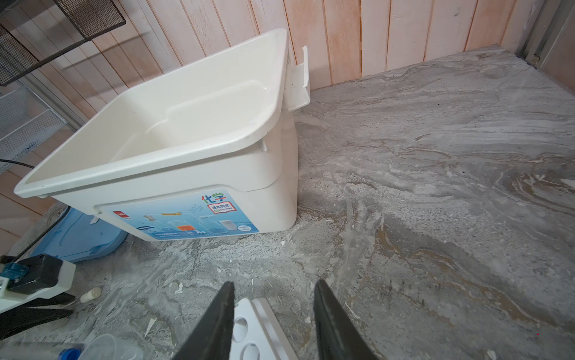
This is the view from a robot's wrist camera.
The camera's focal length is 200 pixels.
For pixel 475,93 versus pixel 260,200, closer to the camera is pixel 260,200.
From the lens, pixel 318,215 is about 27.6 cm away.
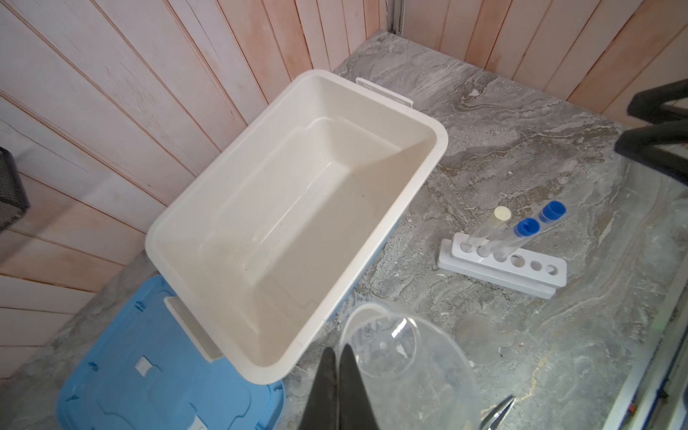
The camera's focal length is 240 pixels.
For pixel 93,23 versus pixel 606,203, closer to the camera is pixel 93,23.
From the lens, pixel 93,267 is about 44.1 cm away.
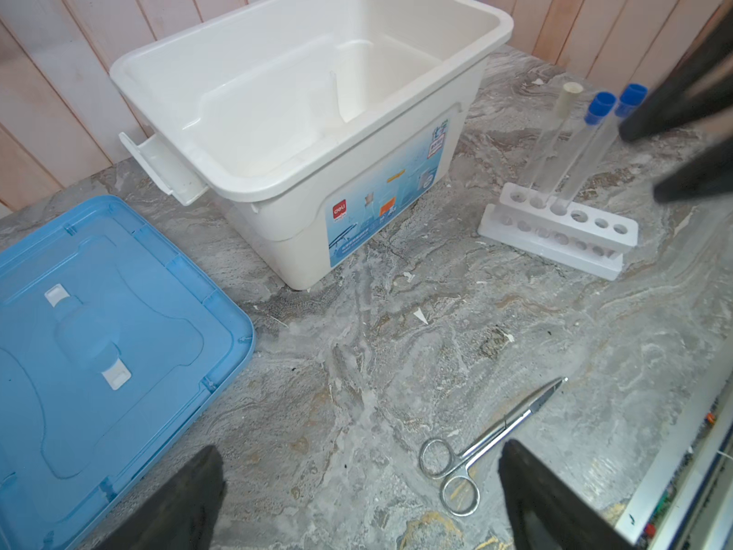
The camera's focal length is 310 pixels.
For pixel 587,381 versus pixel 303,222, closer to the camera is pixel 303,222.
From the lens, pixel 594,281 is about 35.7 cm away.
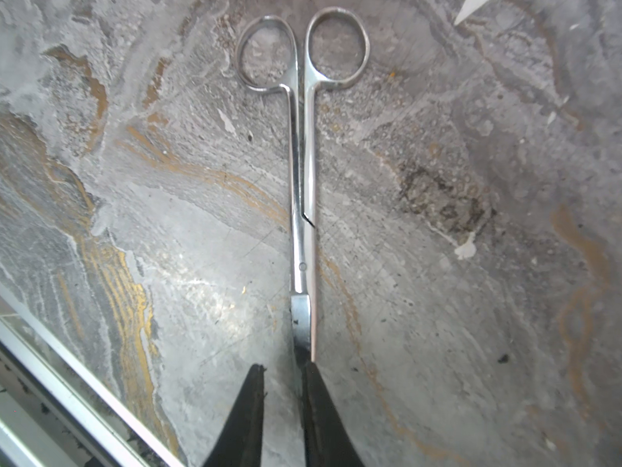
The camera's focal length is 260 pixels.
From the lens, pixel 95,447 is about 13.1 cm away.
